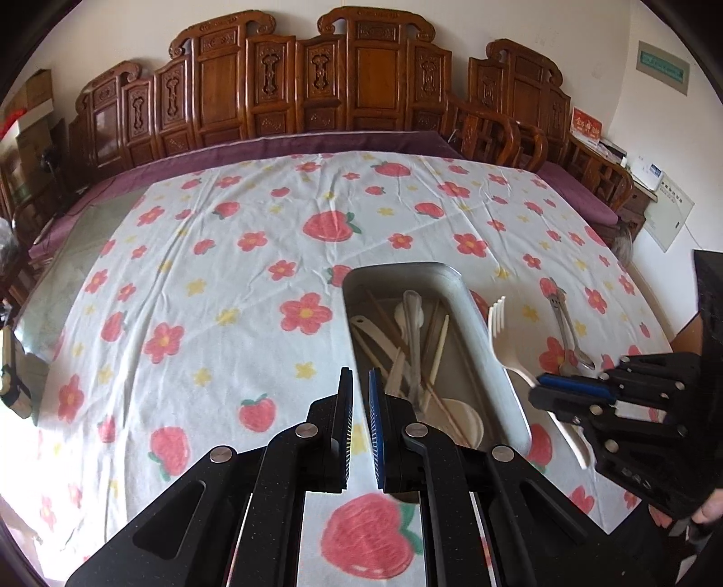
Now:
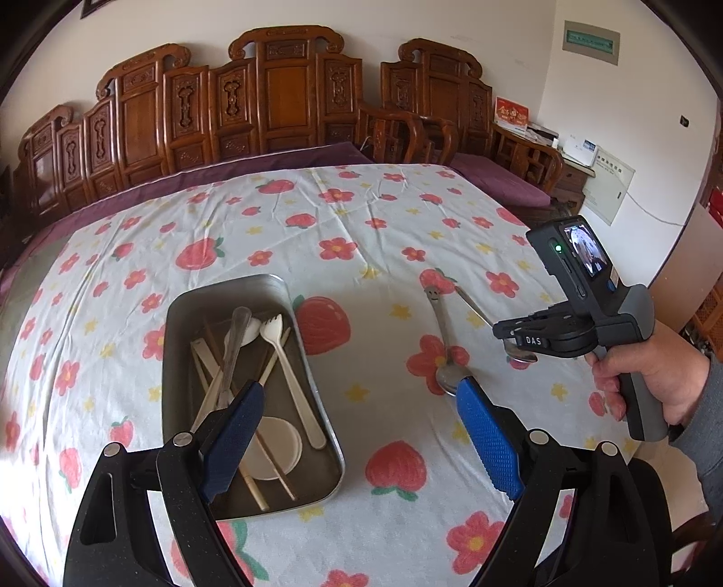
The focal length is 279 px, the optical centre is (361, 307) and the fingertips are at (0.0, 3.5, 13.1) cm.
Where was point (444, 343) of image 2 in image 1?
[563, 346]
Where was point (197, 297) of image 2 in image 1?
[365, 274]
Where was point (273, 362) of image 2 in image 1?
[441, 347]
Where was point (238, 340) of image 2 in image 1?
[413, 323]
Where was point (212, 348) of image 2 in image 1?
[387, 328]
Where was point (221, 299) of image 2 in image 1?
[385, 279]
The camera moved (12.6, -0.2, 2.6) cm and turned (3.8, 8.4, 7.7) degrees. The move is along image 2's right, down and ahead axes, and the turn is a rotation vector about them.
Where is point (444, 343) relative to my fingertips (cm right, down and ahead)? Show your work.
Same point in image 1: (563, 346)
Lens distortion: too large to triangulate
Depth ≈ 28.8 cm
Right of the camera ≈ 8.9 cm
Down from the camera ≈ 3.9 cm
From the fingertips = (right, down, depth) - fingertips = (8.9, 3.9, 28.8) - (0.0, 3.5, 13.1) = (8.9, 0.4, 15.7) cm
Between the fingers? no
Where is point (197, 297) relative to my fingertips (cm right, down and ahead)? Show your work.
Same point in image 1: (365, 274)
Lens distortion: too large to triangulate
Depth ≈ 24.3 cm
Right of the camera ≈ -16.3 cm
Down from the camera ≈ -1.0 cm
From the fingertips = (right, down, depth) - fingertips = (-16.3, -1.0, 24.3) - (0.0, 3.5, 13.1) = (-16.3, -4.5, 11.2) cm
Between the fingers? no
